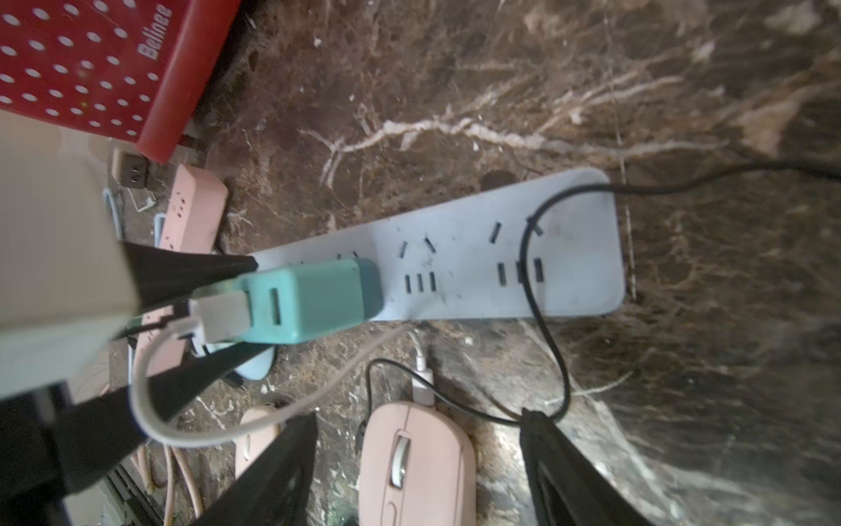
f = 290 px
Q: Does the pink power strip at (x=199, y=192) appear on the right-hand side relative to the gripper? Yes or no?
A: no
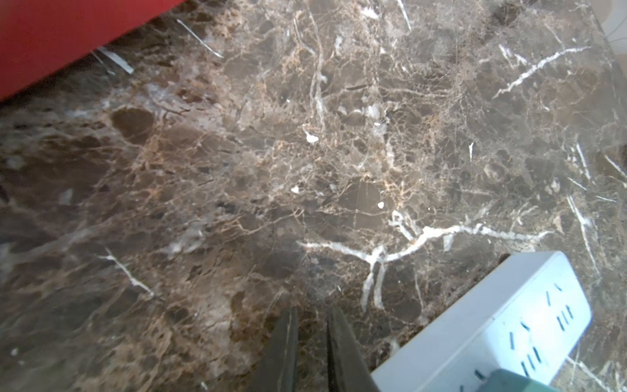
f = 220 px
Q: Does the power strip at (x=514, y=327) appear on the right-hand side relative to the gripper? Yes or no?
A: yes
